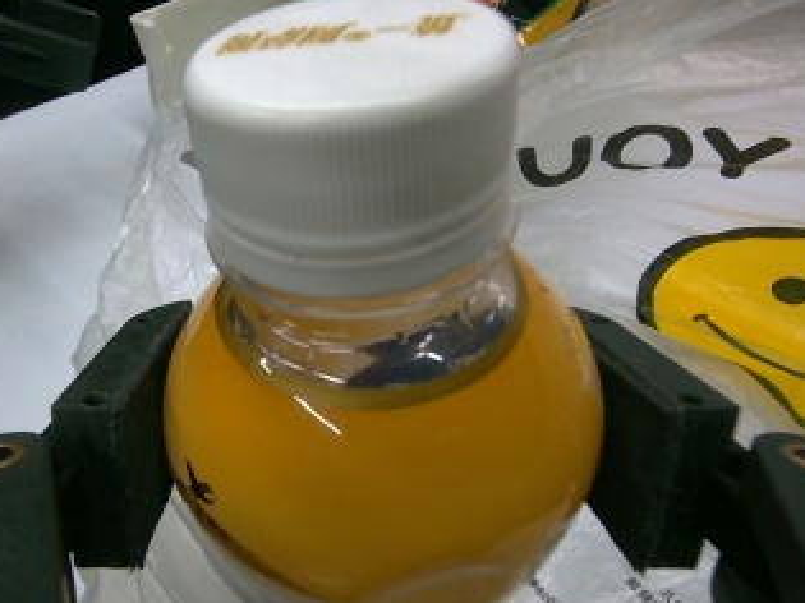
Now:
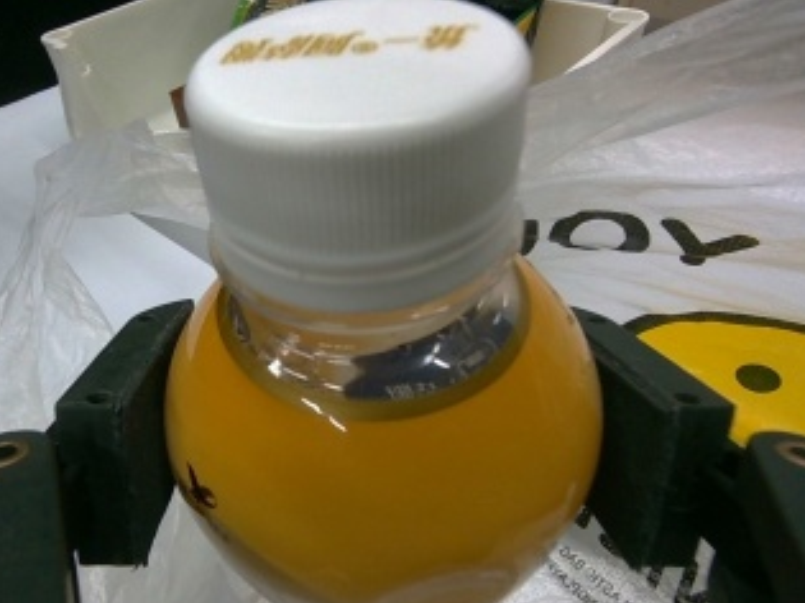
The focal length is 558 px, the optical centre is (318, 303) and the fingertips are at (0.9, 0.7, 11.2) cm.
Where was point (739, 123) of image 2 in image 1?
[772, 29]
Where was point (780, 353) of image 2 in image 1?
out of view
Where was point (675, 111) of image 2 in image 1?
[716, 19]
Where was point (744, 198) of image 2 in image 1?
[778, 98]
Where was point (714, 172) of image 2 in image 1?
[750, 76]
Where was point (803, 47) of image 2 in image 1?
out of view
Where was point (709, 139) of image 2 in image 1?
[745, 44]
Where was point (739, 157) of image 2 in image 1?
[773, 59]
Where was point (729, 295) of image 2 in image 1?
[765, 206]
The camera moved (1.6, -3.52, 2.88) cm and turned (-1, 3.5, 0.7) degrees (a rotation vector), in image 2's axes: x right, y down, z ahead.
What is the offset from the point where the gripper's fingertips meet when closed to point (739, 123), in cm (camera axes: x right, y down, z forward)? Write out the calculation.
In image 1: (772, 29)
Lens distortion: small
Corrected for the turn = (772, 29) rotated by (1, -3.5, -0.7) degrees = (718, 25)
Shift in y = 25 - 123 = -98 px
Pixels from centre = 25 - 303 = -278 px
Depth = (focal length * move down - pixels from centre * move ahead) / shift = (558 * (-3.52) - (-278) * 2.88) / (-98) = (-1964.16 - (-800.64)) / (-98) = -1163.52 / (-98) = 11.9 cm
Right of the camera = (x - centre x) * depth / focal length = (739 - 318) * 11.9 / 558 = 9.0 cm
Down from the camera = (y - centre y) * depth / focal length = (123 - 303) * 11.9 / 558 = -3.8 cm
Offset = (right, down, depth) - fingertips = (9.0, -3.8, 11.9) - (0.9, 0.7, 11.2) = (8.1, -4.5, 0.7) cm
Between the fingers? no
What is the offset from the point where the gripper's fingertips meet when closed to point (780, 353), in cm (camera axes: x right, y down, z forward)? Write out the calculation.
In image 1: out of view, so can't triangulate
Estimated depth ≈ 17.5 cm
Right of the camera ≈ 14.7 cm
Down from the camera ≈ 1.6 cm
Offset = (right, down, depth) - fingertips = (14.7, 1.6, 17.5) - (0.9, 0.7, 11.2) = (13.8, 0.9, 6.3) cm
Between the fingers? no
